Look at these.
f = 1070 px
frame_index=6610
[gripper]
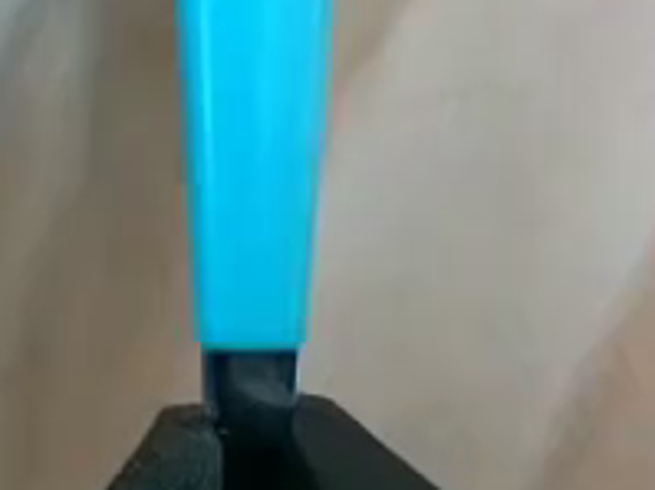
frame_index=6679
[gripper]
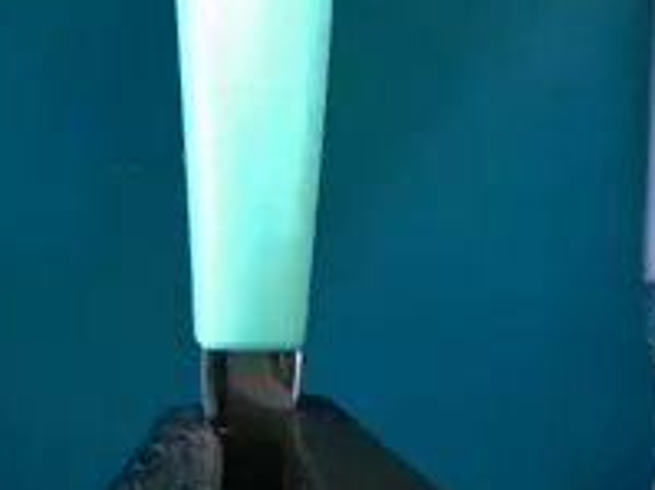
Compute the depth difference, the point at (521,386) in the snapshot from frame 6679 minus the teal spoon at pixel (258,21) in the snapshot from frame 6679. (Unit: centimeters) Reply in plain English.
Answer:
Around 7.1 centimetres, I think.
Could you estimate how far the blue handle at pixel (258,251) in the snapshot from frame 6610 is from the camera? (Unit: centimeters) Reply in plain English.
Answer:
About 9.6 centimetres from the camera.
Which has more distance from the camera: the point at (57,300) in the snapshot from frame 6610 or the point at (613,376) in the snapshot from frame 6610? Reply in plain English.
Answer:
The point at (613,376) in the snapshot from frame 6610 is more distant.
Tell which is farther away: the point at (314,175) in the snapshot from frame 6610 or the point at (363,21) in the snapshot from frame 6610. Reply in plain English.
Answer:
The point at (363,21) in the snapshot from frame 6610 is further away.
